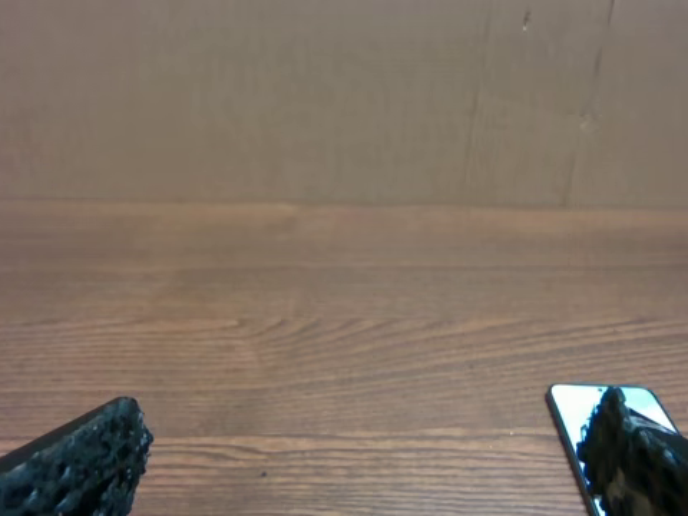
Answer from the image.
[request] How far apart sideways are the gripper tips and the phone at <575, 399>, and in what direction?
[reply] 14.1 cm right.
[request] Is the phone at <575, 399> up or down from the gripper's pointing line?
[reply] Down.
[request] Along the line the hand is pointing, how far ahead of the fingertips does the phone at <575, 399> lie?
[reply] About 17.7 cm.
